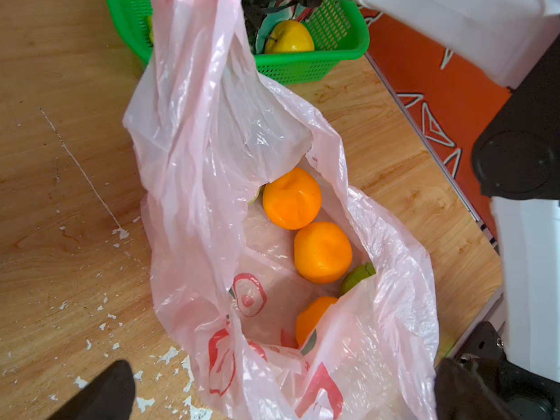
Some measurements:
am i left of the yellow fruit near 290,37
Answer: yes
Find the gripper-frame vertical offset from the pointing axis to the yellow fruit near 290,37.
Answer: 9.3 cm up
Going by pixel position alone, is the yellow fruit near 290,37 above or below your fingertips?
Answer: above
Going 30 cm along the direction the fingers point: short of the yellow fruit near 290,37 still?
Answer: yes
